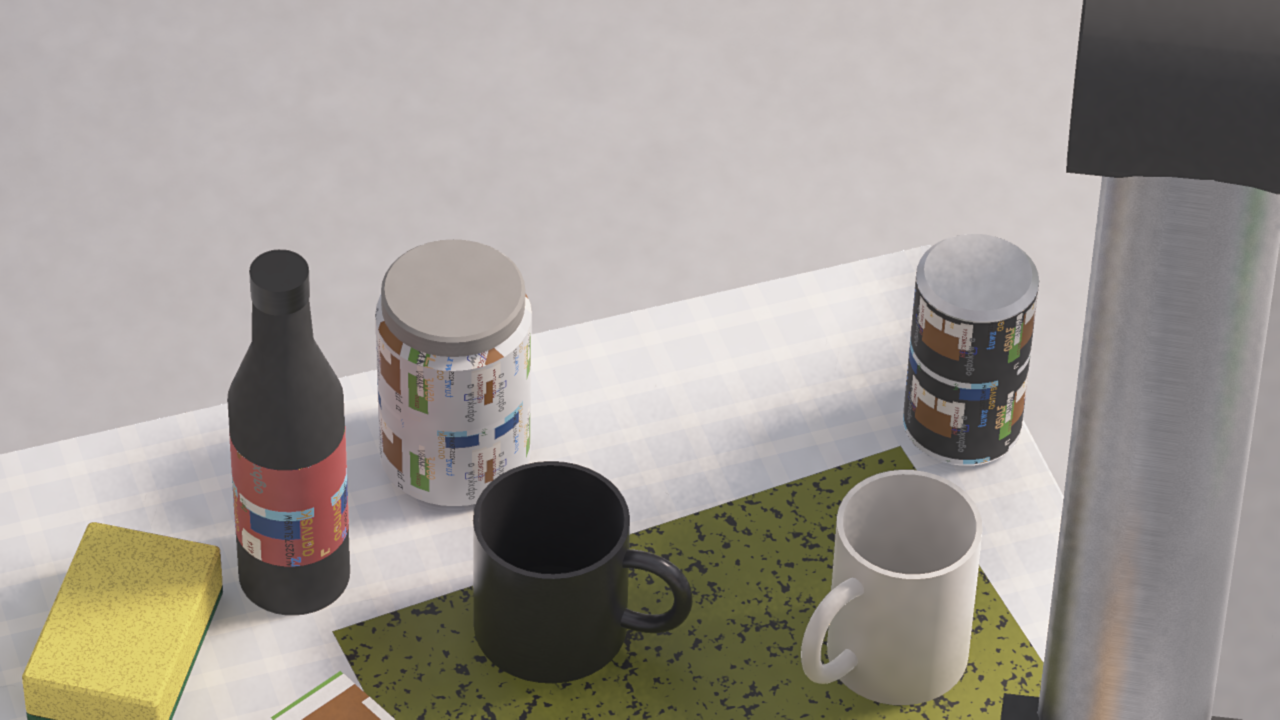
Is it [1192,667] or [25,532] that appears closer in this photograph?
[1192,667]

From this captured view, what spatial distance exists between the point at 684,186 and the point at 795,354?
104.4 centimetres

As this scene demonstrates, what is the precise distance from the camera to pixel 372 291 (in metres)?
3.560

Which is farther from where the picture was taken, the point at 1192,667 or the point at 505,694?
the point at 505,694

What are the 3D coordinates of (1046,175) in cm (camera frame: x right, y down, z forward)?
(32.0, -14.5, 366.3)

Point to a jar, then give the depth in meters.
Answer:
[453,370], 2.442 meters

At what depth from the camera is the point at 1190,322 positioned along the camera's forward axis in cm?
207.5

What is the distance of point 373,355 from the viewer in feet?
11.527

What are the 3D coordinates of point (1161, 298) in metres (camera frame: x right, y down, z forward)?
(0.232, -0.027, 2.071)

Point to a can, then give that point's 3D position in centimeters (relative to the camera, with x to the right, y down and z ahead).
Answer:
(970, 349), at (17.7, -0.6, 248.4)

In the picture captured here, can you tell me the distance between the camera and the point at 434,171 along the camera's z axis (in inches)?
143.77

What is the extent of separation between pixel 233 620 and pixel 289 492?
0.340ft

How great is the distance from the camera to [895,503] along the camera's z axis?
7.971 feet

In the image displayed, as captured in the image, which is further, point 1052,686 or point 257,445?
point 257,445

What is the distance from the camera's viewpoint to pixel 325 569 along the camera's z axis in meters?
2.455

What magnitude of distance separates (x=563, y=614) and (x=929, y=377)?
256mm

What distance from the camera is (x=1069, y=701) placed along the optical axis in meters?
2.202

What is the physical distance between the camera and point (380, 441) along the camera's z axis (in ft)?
8.295

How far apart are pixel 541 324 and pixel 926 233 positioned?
12.42 inches
